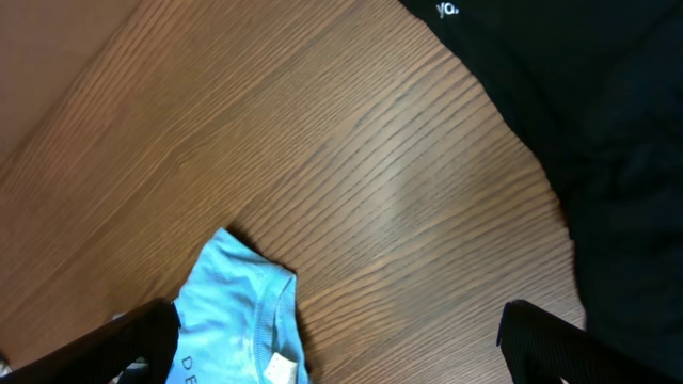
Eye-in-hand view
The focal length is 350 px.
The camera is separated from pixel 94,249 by 0.441m.
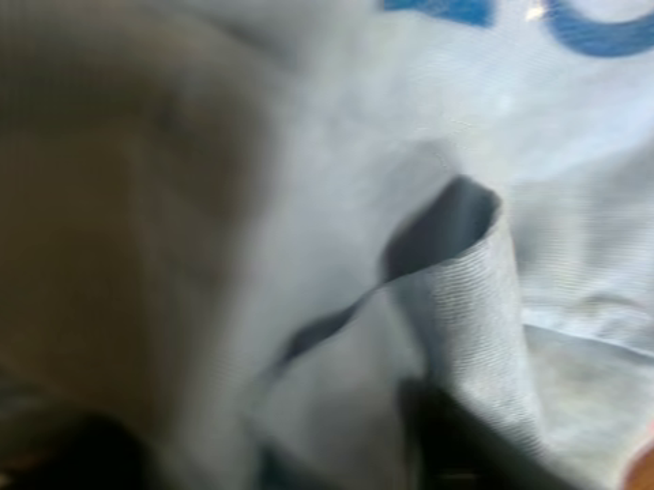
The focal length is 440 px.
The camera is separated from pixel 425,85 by 0.096m.
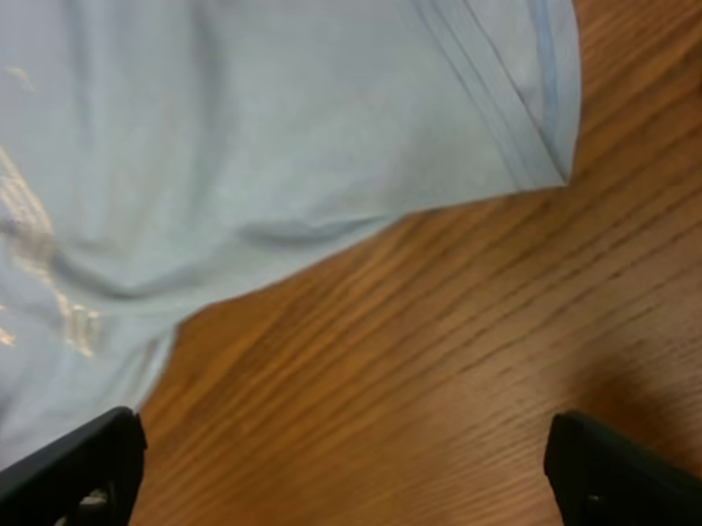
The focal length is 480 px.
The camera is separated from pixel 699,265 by 0.186m.
